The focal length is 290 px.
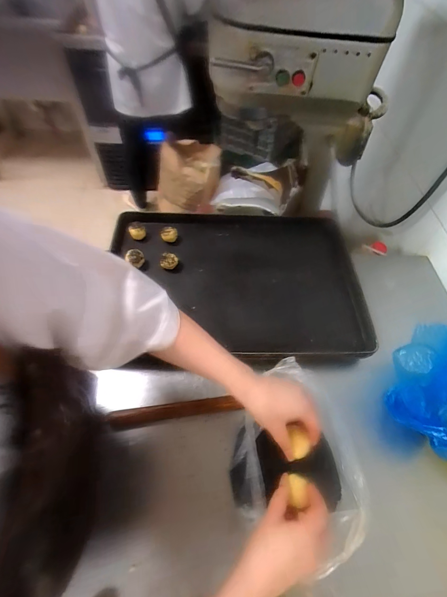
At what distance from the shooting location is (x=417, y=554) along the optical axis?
1.923 feet

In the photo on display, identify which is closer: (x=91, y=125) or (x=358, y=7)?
(x=358, y=7)

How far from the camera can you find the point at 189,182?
1.337 meters

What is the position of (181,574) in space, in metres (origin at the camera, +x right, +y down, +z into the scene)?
(-0.064, 0.420, 0.444)

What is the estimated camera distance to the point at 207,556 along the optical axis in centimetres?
45.8

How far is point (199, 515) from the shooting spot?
48.6 centimetres

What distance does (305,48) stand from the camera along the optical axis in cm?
60.9

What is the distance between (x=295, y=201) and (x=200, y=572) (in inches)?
40.37

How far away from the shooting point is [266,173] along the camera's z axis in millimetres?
1137

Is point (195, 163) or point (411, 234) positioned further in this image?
point (195, 163)

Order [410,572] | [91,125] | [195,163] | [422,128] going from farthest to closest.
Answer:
[91,125], [195,163], [422,128], [410,572]

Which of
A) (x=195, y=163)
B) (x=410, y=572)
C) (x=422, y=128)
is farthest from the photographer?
(x=195, y=163)

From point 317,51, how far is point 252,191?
26.99 inches

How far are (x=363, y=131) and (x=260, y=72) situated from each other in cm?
33.1

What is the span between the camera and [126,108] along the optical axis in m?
1.282

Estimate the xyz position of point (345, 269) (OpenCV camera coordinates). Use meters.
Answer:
(0.299, -0.071, 0.699)

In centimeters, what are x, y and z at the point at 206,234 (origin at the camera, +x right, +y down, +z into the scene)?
(-4.6, -17.1, 76.8)

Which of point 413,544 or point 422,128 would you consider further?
point 422,128

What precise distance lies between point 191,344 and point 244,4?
0.695 meters

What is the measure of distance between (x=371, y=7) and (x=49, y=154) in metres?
1.777

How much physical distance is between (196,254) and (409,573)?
81.0cm

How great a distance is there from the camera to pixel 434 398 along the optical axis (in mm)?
481

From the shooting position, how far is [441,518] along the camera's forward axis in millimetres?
584
